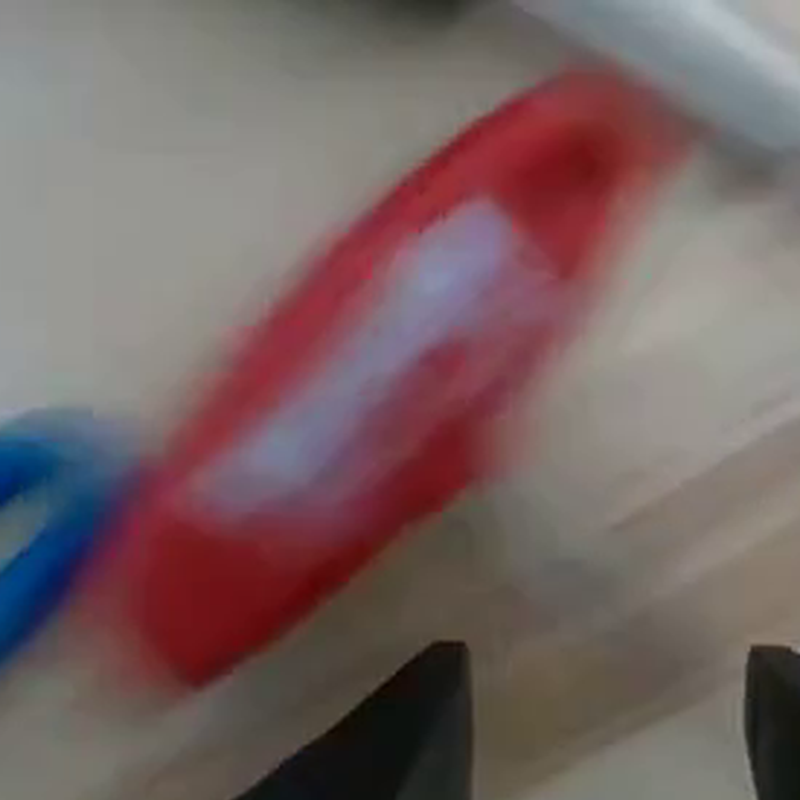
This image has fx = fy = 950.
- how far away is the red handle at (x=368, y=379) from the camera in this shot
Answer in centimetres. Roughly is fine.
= 10
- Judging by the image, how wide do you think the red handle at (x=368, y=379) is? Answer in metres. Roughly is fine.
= 0.03
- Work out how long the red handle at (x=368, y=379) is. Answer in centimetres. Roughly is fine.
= 9
